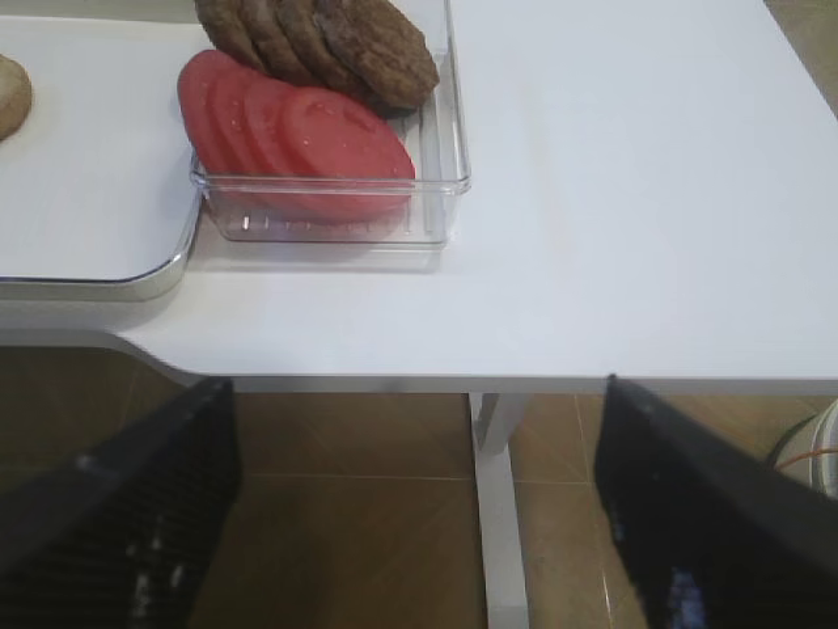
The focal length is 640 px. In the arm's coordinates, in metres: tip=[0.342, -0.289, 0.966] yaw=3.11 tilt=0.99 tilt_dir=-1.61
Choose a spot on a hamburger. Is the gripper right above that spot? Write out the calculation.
Hamburger: pixel (9, 93)
Where the gripper would land: (416, 587)
Error right in the image ~ -0.229 m
Error up in the image ~ 0.252 m
Image right, in the arm's axes = (cos(yaw), sin(yaw)) = (cos(3.11), sin(3.11)) = (-1.000, 0.032)
Image up, in the arm's axes = (-sin(yaw), cos(yaw)) = (-0.032, -1.000)
Move = error right * image right + error up * image up = -0.229 * (-1.000, 0.032) + 0.252 * (-0.032, -1.000) = (0.221, -0.259) m
New position = tip + move = (0.342, -0.289) + (0.221, -0.259) = (0.563, -0.548) m
Distance to move = sqrt(0.221**2 + (-0.259)**2) = 0.340 m
Lined up (within 0.02 m)? 0.340 >= 0.02, so no
